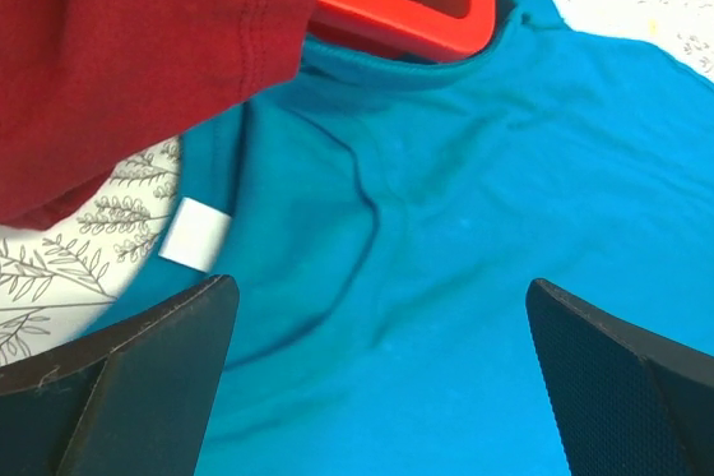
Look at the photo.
Operator: Tell me the gap between the fingertips and the white label. (Unit: meters) Digits only.
Robot: 0.098
Operator: How far back from the lens is the blue t-shirt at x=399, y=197 (meters)? Digits only.
Robot: 0.263
Operator: What's the left-right separation from the fingertips to the blue t-shirt (meters)? Digits only. Positive means left.
Robot: -0.010
